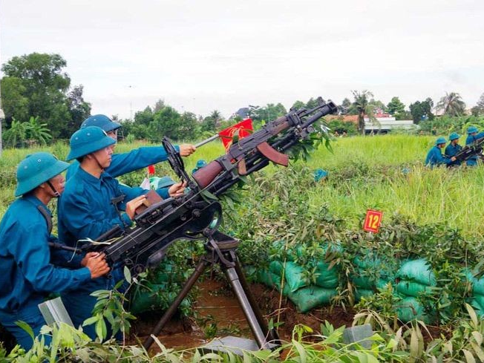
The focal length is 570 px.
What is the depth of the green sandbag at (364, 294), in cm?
444.5
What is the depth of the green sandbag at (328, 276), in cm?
453.1
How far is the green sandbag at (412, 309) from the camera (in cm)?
403.1
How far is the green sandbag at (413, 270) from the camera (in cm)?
412.9
